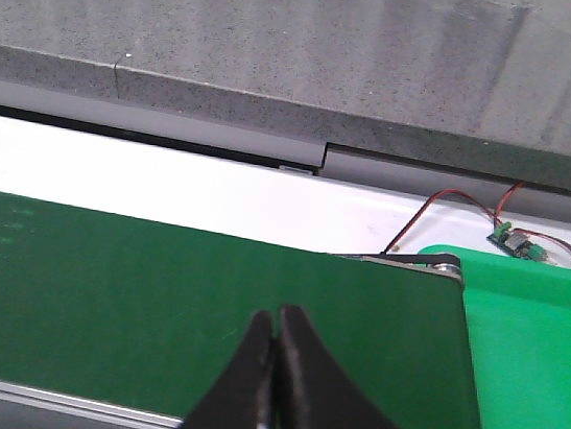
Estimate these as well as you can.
Tell me if the spot at pixel (183, 406) is nearer to the camera than 0.2 m.
Answer: no
Guess how far the spot at pixel (7, 228) is from the lens.
Answer: It's roughly 0.371 m from the lens.
How far apart, point to point, are the spot at pixel (409, 348) and the spot at pixel (506, 280)?
Answer: I get 0.176 m.
How far does the spot at pixel (506, 280) lie from the point of view of this shot?
Answer: Looks like 0.469 m.
How much farther from the camera is the spot at pixel (260, 92) than the spot at pixel (2, 379)?
Answer: Estimated 0.230 m.
